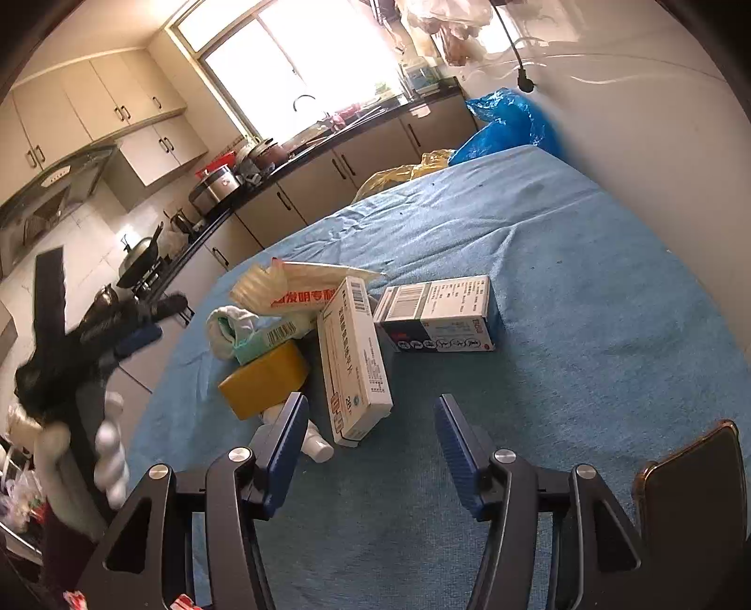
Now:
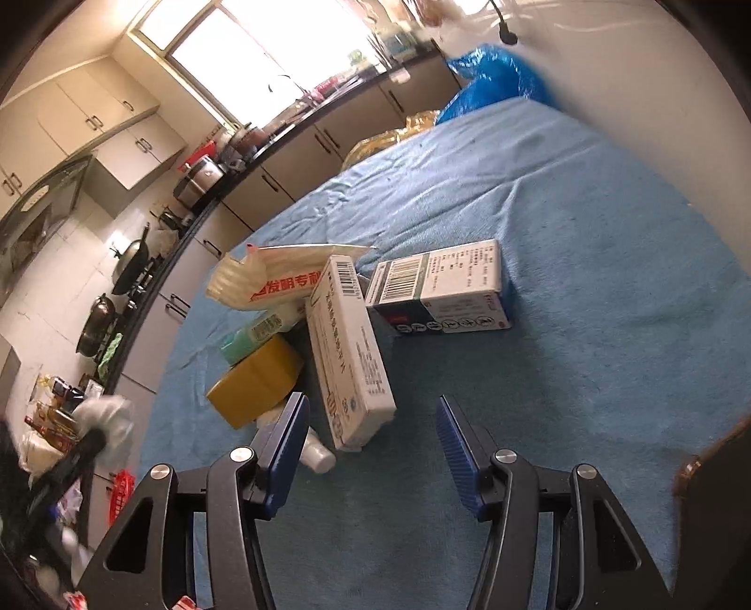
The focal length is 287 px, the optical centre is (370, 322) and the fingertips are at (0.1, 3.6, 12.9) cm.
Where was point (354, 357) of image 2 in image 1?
[361, 361]
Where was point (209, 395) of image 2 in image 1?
[220, 387]
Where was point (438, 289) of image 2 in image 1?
[436, 312]
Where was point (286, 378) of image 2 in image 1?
[294, 379]
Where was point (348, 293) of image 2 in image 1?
[359, 310]
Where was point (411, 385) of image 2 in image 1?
[406, 393]
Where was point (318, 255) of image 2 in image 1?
[335, 274]
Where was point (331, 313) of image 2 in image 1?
[343, 325]
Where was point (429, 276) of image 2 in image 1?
[429, 301]
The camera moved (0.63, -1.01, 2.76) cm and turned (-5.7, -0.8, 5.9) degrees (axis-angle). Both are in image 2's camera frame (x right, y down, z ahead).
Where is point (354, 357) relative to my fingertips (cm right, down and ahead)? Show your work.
Same point in image 1: (361, 361)
Lens distortion: small
Corrected for the turn = (361, 361) rotated by (5.7, 0.8, -5.9) degrees = (368, 333)
Disparity in y = 333 - 357 = -24 px
Pixels from centre = 333 - 322 = 11 px
Depth = (focal length * move down - pixels from centre * move ahead) / disparity = (287 * (-1.01) - 11 * 2.76) / (-24) = (-289.87 - 30.36) / (-24) = -320.23 / (-24) = 13.3 cm
Right of the camera = (x - centre x) * depth / focal length = (354 - 370) * 13.3 / 287 = -0.7 cm
Down from the camera = (y - centre y) * depth / focal length = (357 - 322) * 13.3 / 287 = 1.6 cm
Offset = (right, down, depth) - fingertips = (-0.7, 1.6, 13.3) - (0.1, 3.6, 12.9) = (-0.8, -2.0, 0.4) cm
Between the fingers? no
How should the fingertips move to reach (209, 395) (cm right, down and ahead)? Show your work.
Same point in image 1: (220, 387)
Lens distortion: too large to triangulate
Estimated depth ≈ 17.2 cm
Right of the camera ≈ -11.2 cm
Down from the camera ≈ 5.1 cm
Offset = (right, down, depth) - fingertips = (-11.2, 5.1, 17.2) - (0.1, 3.6, 12.9) = (-11.3, 1.5, 4.3) cm
Between the fingers? no
